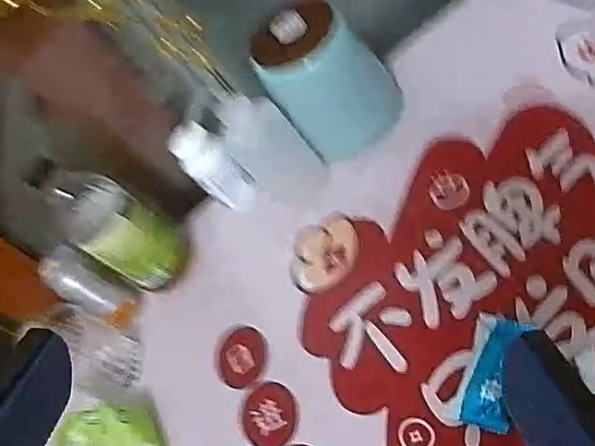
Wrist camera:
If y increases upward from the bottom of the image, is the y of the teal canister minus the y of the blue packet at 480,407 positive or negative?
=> Positive
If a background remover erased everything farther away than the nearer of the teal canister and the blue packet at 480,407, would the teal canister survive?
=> No
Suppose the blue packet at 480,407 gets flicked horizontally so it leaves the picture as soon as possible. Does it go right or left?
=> Right
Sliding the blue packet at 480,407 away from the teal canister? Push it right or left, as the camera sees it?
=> Right
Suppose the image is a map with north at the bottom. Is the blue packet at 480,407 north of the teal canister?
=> Yes
